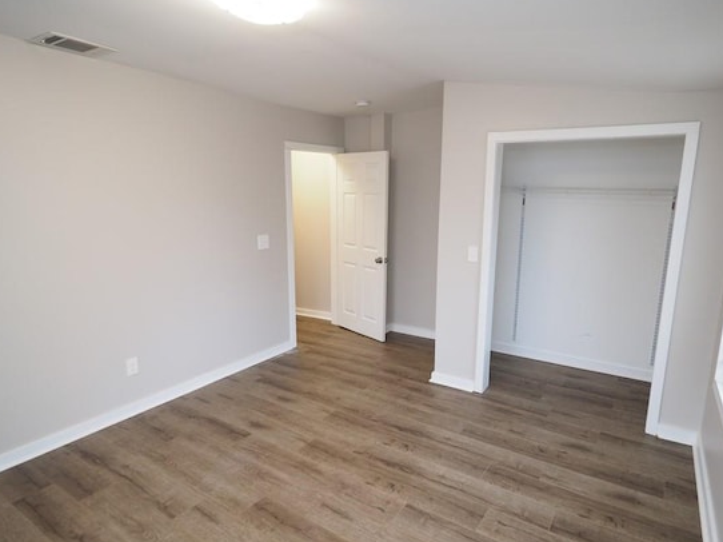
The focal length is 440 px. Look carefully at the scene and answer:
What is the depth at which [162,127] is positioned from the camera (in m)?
3.34

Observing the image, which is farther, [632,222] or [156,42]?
[632,222]

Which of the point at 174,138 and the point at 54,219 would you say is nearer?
the point at 54,219

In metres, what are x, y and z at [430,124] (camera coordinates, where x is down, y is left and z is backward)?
(-1.54, -0.74, -4.69)

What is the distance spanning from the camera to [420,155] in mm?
4815

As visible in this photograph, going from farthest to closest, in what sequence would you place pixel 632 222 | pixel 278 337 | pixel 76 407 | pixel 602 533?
1. pixel 278 337
2. pixel 632 222
3. pixel 76 407
4. pixel 602 533

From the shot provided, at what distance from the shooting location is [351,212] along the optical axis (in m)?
5.11

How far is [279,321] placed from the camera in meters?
4.60

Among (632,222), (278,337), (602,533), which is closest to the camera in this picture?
(602,533)

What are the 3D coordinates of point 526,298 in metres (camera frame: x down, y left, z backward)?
(0.28, -1.69, -4.43)

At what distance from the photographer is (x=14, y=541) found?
2.18 m

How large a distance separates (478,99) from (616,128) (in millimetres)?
990

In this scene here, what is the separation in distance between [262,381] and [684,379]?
10.7 feet

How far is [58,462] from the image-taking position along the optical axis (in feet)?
9.18

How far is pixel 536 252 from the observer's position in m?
4.30

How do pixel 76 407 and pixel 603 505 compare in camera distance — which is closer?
pixel 603 505

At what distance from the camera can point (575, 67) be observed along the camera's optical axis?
8.06 feet

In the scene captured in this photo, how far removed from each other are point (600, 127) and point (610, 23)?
4.35 feet

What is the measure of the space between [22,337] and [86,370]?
1.49 ft

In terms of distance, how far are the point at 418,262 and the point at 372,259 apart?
1.75 feet

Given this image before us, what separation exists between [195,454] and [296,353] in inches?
73.5

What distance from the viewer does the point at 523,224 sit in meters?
4.34

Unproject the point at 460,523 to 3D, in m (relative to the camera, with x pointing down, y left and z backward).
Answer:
(1.30, -0.51, -2.21)
